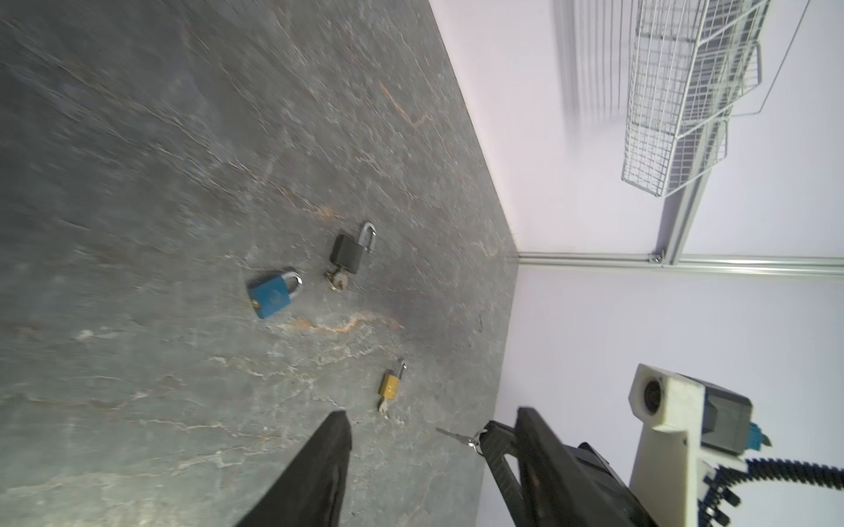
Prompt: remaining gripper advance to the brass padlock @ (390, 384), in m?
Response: It's 0.202 m.

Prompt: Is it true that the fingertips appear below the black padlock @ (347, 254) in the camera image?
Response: Yes.

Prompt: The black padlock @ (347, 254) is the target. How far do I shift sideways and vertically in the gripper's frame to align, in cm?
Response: Move the gripper 7.6 cm left and 4.1 cm down.

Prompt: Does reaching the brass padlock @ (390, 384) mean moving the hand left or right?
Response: Hmm, left.

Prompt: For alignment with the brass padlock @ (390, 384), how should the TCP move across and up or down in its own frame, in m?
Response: Aligning the claw with the brass padlock @ (390, 384) in the gripper's own frame takes 0.042 m left and 0.206 m down.

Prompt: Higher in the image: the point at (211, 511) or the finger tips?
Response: In the image, the finger tips appear higher than the point at (211, 511).

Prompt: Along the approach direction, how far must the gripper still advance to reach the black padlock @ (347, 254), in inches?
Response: About 8.2 in, forward only.

